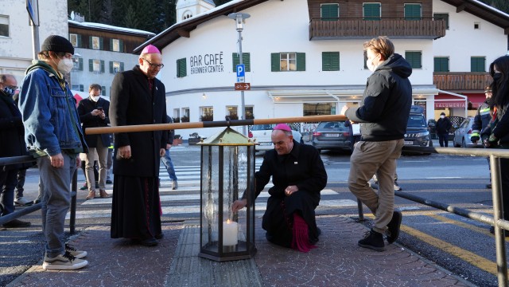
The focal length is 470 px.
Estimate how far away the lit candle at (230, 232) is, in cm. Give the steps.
Opposite edges: (229, 219), (229, 246)
Real span: about 24.0 cm
Apparent span = 246 - 219 = 27 px
Depth = focal length * real span / apparent span = 470 * 24.0 / 27 = 417.8 cm
